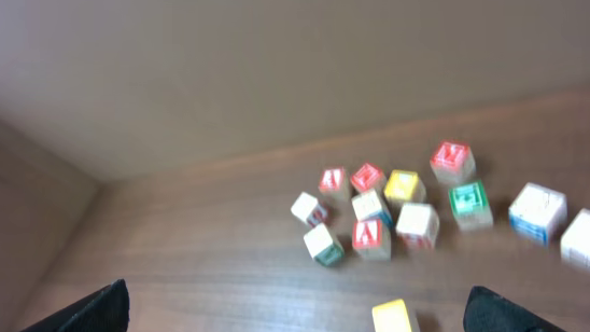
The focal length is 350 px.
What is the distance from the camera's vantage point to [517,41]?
0.343 m

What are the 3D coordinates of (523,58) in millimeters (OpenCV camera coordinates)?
(234, -110, 355)

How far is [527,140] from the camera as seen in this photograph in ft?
1.165

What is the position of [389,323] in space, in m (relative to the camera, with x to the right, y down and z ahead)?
(0.080, 0.134, 0.292)

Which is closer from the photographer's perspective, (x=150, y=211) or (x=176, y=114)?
(x=176, y=114)

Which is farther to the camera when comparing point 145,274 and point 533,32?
point 145,274

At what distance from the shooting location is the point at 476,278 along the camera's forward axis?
303 mm

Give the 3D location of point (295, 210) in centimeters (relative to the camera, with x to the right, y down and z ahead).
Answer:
(0.1, 5.7, 44.3)

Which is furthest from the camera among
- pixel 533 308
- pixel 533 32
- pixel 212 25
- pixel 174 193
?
pixel 174 193

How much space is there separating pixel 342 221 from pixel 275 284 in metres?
0.113

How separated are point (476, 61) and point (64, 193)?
0.965 m

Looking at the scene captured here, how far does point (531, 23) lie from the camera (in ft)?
1.065

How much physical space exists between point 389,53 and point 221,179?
37.5 cm

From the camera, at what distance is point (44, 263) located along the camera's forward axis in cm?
84.2

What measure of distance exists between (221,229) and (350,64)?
0.314 meters

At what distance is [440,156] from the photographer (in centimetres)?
36.4

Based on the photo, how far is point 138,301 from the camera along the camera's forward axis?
555 millimetres

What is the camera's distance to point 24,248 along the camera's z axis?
81.6 cm

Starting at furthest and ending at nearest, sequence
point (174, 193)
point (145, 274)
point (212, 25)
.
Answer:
point (174, 193), point (145, 274), point (212, 25)

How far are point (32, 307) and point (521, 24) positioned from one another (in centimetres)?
99.8

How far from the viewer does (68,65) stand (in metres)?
0.557

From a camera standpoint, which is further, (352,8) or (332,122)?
(332,122)

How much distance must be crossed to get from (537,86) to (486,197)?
0.144m
